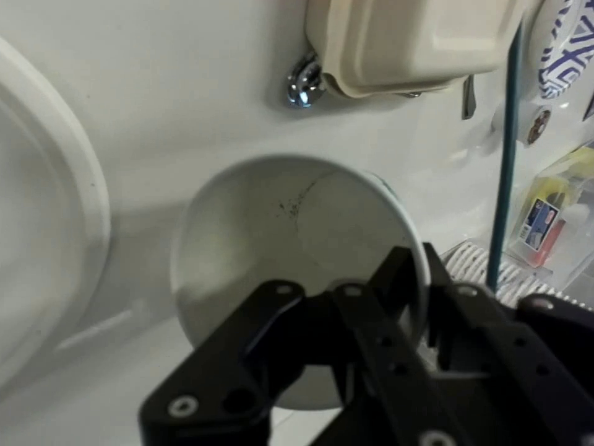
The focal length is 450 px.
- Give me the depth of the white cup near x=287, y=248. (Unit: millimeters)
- 210 mm.
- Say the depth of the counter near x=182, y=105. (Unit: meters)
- 0.239 m.
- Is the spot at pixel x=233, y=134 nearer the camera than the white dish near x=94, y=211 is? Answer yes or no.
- No.
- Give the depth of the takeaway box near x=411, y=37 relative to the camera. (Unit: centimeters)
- 21.7 cm.
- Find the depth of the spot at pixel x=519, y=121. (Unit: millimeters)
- 478 mm.
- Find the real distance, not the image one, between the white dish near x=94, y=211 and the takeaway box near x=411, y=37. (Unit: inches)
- 6.8 in.
